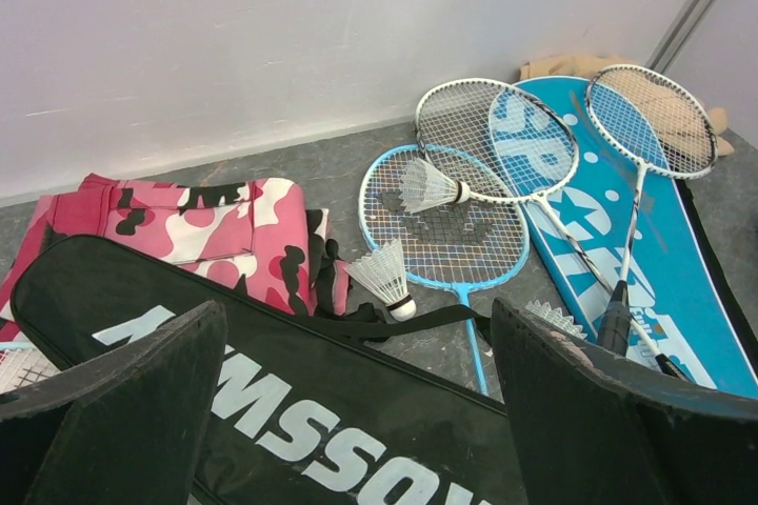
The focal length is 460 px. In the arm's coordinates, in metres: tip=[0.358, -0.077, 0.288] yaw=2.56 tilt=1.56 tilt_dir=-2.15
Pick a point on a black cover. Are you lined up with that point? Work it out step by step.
Black cover: pixel (317, 397)
Spot straight below the gripper: (339, 482)
Gap right in the image ≈ -0.020 m
Gap up in the image ≈ 0.061 m
Image right, in the arm's axes = (cos(yaw), sin(yaw)) = (cos(2.56), sin(2.56)) = (-0.836, 0.549)
Image up, in the arm's axes = (-sin(yaw), cos(yaw)) = (-0.549, -0.836)
Move = gap right × image right + gap up × image up = -0.020 × (-0.836, 0.549) + 0.061 × (-0.549, -0.836) = (-0.017, -0.062) m
Target = tip + move = (0.358, -0.077) + (-0.017, -0.062) = (0.341, -0.139) m
Distance to move = √((-0.017)² + (-0.062)²) = 0.064 m
Lined up (within 0.02 m)? 0.064 ≥ 0.02, so no
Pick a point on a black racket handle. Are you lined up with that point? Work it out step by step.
Black racket handle: pixel (614, 330)
Spot straight below the gripper: (339, 482)
Gap right in the image ≈ 0.248 m
Gap up in the image ≈ 0.126 m
Image right, in the arm's axes = (cos(yaw), sin(yaw)) = (cos(2.56), sin(2.56)) = (-0.836, 0.549)
Image up, in the arm's axes = (-sin(yaw), cos(yaw)) = (-0.549, -0.836)
Move = gap right × image right + gap up × image up = 0.248 × (-0.836, 0.549) + 0.126 × (-0.549, -0.836) = (-0.277, 0.031) m
Target = tip + move = (0.358, -0.077) + (-0.277, 0.031) = (0.081, -0.046) m
Distance to move = √((-0.277)² + 0.031²) = 0.279 m
Lined up (within 0.02 m)? 0.279 ≥ 0.02, so no
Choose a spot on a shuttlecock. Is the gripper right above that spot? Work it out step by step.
Shuttlecock: pixel (376, 270)
Spot straight below the gripper: (339, 482)
Gap right in the image ≈ 0.030 m
Gap up in the image ≈ 0.182 m
Image right, in the arm's axes = (cos(yaw), sin(yaw)) = (cos(2.56), sin(2.56)) = (-0.836, 0.549)
Image up, in the arm's axes = (-sin(yaw), cos(yaw)) = (-0.549, -0.836)
Move = gap right × image right + gap up × image up = 0.030 × (-0.836, 0.549) + 0.182 × (-0.549, -0.836) = (-0.125, -0.136) m
Target = tip + move = (0.358, -0.077) + (-0.125, -0.136) = (0.233, -0.213) m
Distance to move = √((-0.125)² + (-0.136)²) = 0.185 m
Lined up (within 0.02 m)? 0.185 ≥ 0.02, so no
